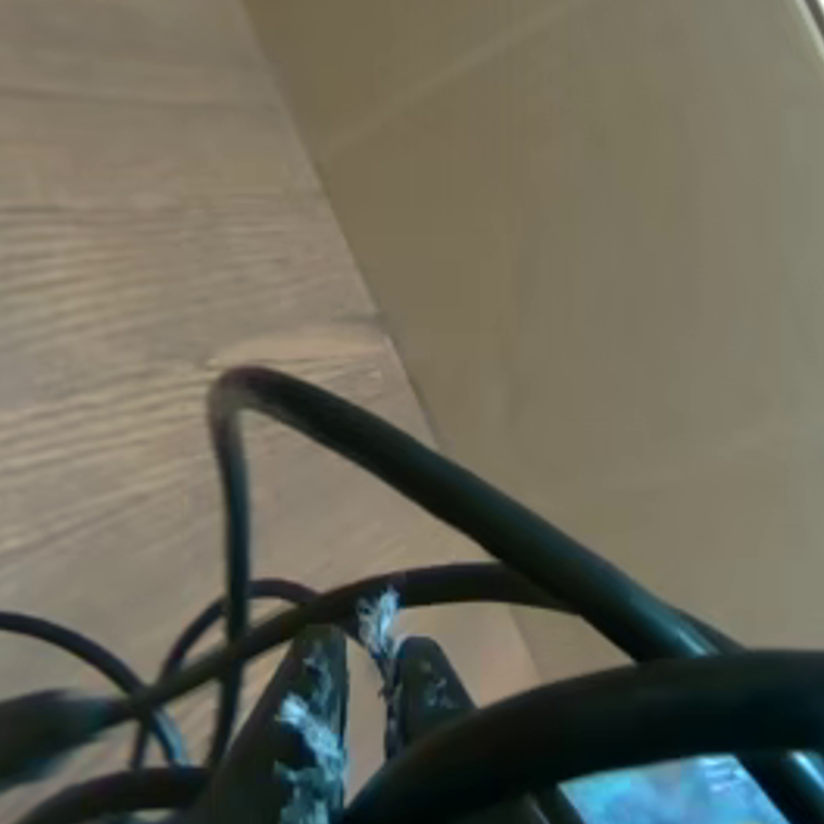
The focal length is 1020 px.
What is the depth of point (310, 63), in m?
0.93
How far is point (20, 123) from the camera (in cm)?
65.3
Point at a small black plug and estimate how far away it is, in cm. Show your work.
Pixel: (23, 731)
Edge pixels: (17, 697), (40, 778)
Apparent size = √((40 - 17)² + (778 - 697)²) = 84 px
Real size ≈ 4.0 cm
Distance from the camera = focal length · real size / apparent size = 1020 · 4.0 / 84 = 48.6 cm
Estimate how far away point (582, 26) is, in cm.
81.1
